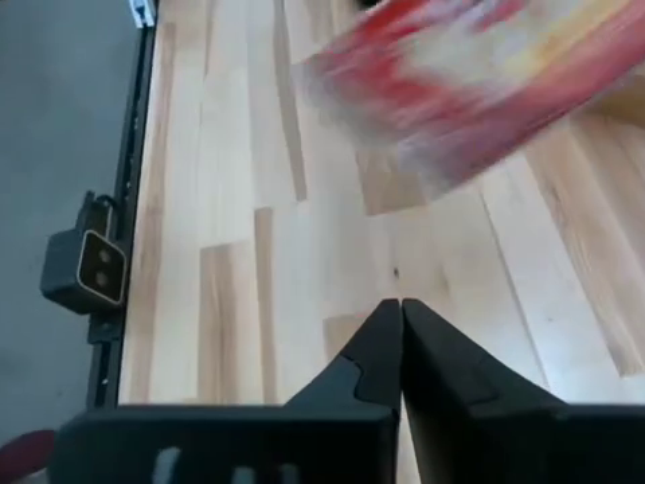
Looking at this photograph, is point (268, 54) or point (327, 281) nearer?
point (327, 281)

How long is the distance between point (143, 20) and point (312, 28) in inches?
8.50

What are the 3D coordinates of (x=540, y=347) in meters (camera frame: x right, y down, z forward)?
(0.137, 0.066, 0.263)

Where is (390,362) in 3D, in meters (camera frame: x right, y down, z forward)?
(0.011, 0.020, 0.071)

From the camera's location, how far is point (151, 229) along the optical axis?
0.38 meters

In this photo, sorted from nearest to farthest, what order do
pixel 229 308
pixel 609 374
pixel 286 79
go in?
pixel 609 374, pixel 229 308, pixel 286 79

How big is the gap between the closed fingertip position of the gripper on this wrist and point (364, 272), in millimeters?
205

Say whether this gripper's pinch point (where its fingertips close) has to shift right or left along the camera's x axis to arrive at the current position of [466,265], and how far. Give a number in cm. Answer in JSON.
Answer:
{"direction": "right", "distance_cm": 8.3}

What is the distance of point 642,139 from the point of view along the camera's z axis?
33.0 centimetres

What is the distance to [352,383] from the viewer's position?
64 mm

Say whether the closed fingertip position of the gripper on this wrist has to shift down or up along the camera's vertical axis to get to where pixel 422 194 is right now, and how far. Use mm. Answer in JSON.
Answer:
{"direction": "up", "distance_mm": 56}

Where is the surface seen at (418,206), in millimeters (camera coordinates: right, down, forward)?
(75, -28, 335)

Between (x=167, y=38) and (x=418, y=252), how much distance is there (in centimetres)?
40.7

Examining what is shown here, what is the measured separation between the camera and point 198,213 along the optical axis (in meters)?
0.38

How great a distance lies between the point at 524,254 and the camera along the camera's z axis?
0.978 ft

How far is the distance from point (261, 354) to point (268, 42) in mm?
346

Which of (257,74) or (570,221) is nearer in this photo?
(570,221)

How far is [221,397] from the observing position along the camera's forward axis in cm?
28.7

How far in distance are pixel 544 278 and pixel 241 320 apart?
0.703ft

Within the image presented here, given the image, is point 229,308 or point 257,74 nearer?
point 229,308

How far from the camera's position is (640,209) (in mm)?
301

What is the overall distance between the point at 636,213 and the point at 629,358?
11.2 cm

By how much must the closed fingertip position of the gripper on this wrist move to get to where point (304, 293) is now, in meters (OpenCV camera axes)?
(-0.031, 0.018, 0.207)

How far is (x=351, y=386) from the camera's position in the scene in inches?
2.50

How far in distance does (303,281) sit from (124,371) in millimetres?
138

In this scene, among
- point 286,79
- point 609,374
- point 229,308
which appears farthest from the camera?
point 286,79

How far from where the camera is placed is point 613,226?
29.7 cm
